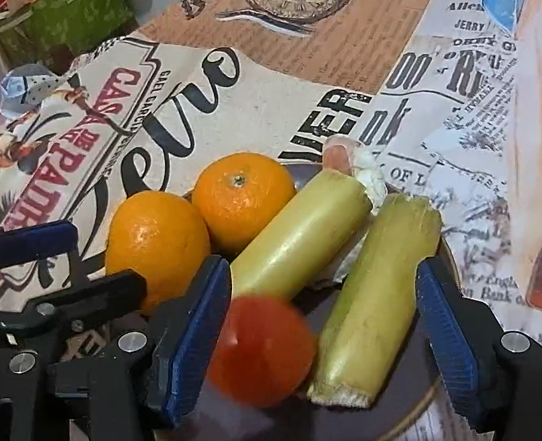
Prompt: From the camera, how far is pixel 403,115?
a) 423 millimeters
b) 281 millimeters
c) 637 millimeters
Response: b

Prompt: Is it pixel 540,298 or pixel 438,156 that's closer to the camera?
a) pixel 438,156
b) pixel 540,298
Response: b

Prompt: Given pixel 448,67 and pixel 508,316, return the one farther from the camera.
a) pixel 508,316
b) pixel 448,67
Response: b

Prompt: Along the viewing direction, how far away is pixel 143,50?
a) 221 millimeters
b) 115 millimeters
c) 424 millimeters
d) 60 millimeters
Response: c

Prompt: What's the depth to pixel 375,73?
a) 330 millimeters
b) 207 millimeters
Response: a

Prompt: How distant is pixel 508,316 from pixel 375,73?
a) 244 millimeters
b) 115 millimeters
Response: a

